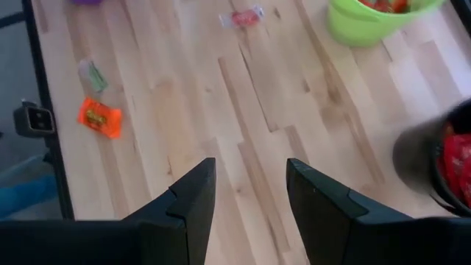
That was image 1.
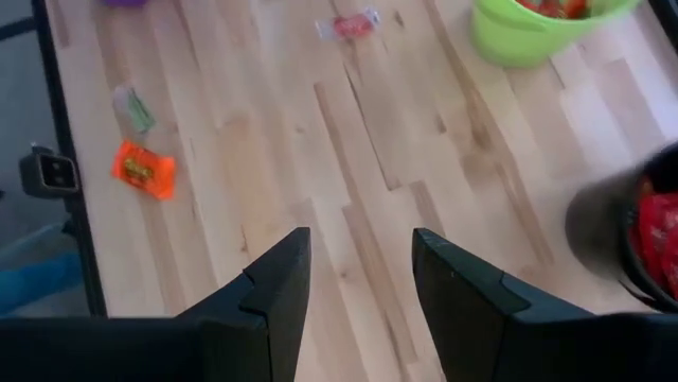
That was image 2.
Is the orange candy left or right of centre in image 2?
left
